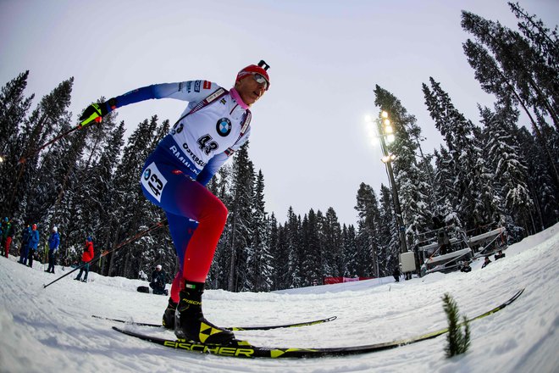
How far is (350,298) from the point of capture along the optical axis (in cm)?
666

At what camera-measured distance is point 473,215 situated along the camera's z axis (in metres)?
27.2

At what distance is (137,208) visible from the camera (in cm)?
2600

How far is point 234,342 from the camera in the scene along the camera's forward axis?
1.78 meters

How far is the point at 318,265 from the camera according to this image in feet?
161

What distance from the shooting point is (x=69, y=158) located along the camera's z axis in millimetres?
25234

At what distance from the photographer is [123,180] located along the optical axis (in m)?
27.7

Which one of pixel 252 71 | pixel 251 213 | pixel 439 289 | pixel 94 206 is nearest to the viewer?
pixel 252 71

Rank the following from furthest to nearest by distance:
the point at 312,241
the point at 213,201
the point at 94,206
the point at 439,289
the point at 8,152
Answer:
the point at 312,241
the point at 94,206
the point at 8,152
the point at 439,289
the point at 213,201

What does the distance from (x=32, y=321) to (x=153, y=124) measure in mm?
34330

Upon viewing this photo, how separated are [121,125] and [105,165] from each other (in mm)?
6776

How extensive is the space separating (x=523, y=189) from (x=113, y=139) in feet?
138

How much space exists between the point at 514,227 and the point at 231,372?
46016 millimetres

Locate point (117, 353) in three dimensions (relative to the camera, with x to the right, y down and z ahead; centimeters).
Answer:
(-82, 84, 137)

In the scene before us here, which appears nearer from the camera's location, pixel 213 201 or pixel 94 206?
pixel 213 201

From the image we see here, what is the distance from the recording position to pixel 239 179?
32.1 meters

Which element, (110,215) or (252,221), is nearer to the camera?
(110,215)

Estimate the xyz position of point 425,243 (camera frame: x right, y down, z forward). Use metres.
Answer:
(14.17, 5.55, 26.45)

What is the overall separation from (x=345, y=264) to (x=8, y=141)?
169ft

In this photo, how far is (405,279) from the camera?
14344mm

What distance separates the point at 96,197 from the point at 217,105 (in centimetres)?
2982

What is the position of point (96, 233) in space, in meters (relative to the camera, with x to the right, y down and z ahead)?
(-18.96, 4.86, 28.19)

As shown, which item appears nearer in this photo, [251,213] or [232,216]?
[232,216]
